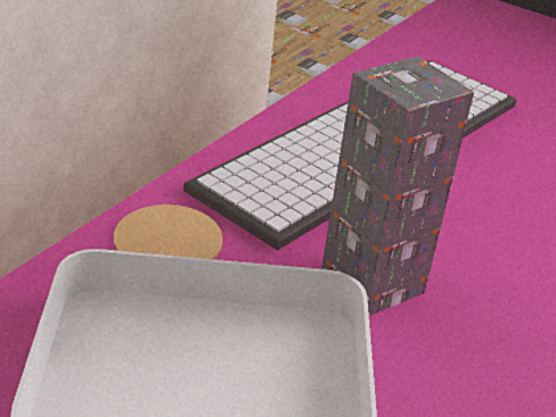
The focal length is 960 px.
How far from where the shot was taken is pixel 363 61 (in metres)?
1.26

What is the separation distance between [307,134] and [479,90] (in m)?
0.25

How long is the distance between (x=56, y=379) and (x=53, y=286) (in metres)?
0.08

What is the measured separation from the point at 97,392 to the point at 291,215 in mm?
284

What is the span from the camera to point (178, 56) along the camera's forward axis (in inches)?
60.07

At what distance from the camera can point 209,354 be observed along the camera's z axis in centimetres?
78.6

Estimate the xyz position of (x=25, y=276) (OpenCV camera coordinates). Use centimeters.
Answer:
(-22.6, 6.0, 84.7)

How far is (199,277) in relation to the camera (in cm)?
82.7

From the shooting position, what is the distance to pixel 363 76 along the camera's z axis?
2.510 feet

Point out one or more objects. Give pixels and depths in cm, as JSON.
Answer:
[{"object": "coaster", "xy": [168, 232], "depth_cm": 91.3}, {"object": "box", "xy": [395, 178], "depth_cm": 76.2}, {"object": "tray", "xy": [200, 383], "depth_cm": 75.8}]

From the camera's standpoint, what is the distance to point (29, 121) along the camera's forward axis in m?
1.29

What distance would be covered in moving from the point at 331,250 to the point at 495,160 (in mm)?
308

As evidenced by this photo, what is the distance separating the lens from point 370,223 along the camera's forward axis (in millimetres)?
804

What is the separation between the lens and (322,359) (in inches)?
31.28

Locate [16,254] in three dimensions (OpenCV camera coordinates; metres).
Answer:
(-0.381, 0.067, 1.379)
